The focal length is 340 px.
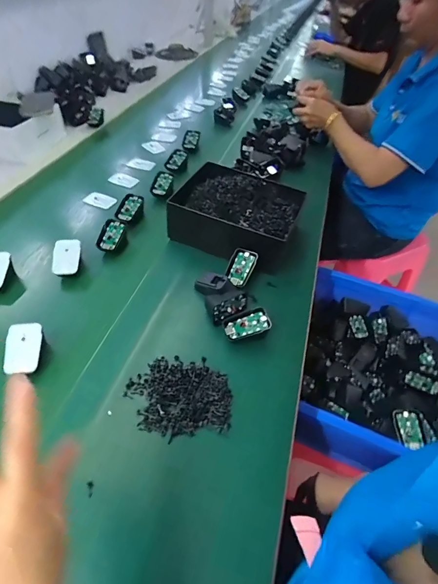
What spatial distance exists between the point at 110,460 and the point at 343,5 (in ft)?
9.479

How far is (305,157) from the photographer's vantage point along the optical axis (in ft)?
3.211

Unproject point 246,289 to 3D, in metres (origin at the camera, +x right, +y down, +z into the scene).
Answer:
(0.049, -0.005, 0.605)

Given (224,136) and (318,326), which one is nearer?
(318,326)

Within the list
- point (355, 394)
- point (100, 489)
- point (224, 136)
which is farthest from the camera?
point (224, 136)

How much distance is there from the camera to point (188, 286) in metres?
0.604

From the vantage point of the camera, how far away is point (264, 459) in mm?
477

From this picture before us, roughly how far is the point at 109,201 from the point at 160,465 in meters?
0.570

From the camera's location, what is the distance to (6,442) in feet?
0.696

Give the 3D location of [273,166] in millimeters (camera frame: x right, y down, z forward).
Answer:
(143, -326, 887)

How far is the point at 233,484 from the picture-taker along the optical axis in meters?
0.451

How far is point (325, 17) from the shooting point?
2.210 meters

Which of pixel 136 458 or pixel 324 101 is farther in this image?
pixel 324 101

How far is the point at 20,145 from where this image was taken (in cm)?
87.8

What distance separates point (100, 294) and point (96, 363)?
15.9cm

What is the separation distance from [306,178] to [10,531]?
3.082ft

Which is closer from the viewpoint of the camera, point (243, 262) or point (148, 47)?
point (243, 262)

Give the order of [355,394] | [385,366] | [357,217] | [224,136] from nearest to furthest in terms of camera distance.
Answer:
[355,394]
[385,366]
[357,217]
[224,136]

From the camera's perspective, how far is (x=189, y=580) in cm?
37.9

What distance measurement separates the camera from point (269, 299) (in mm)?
617

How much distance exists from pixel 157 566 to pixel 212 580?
0.065 m

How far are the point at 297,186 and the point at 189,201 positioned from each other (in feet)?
1.230

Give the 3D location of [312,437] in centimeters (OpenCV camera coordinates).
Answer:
(18.4, 28.4, 66.7)
